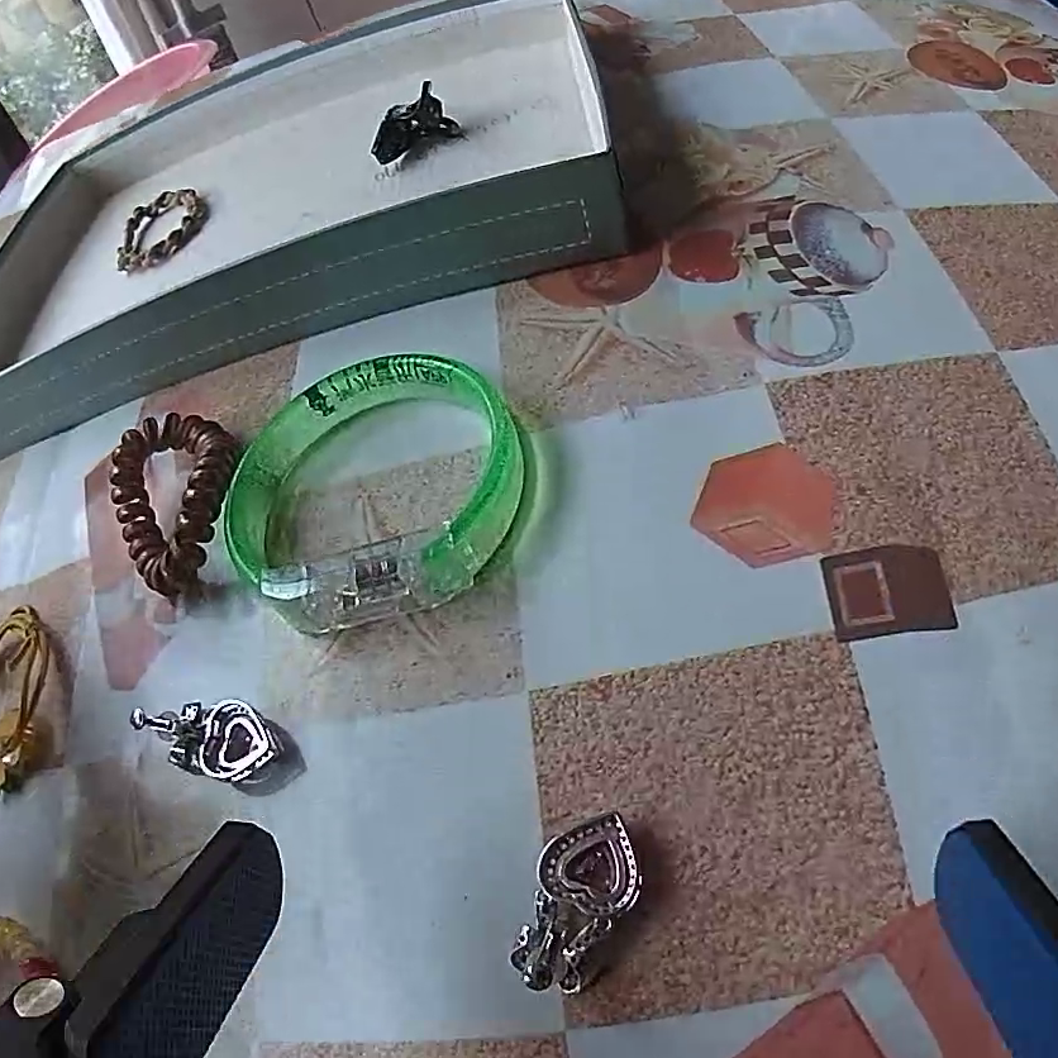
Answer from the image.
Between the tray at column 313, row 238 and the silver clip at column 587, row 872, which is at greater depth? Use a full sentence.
Of the tray at column 313, row 238 and the silver clip at column 587, row 872, the one with the larger depth is the tray.
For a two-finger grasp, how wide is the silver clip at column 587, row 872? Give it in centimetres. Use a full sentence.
The width of the silver clip at column 587, row 872 is 1.5 centimetres.
